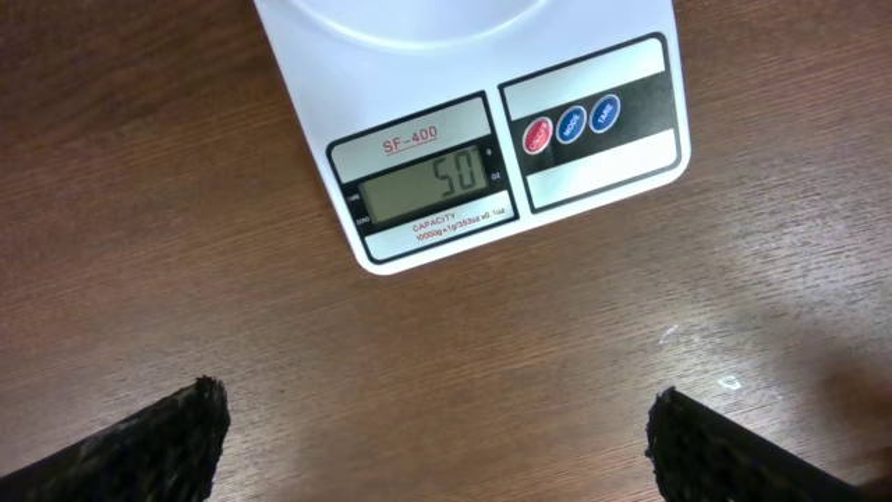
To aim the arm at the scale at pixel (420,84), jog it 1.0cm to the left and 5.3cm up.
To be level with the scale at pixel (420,84), the gripper must still advance 11.7cm.
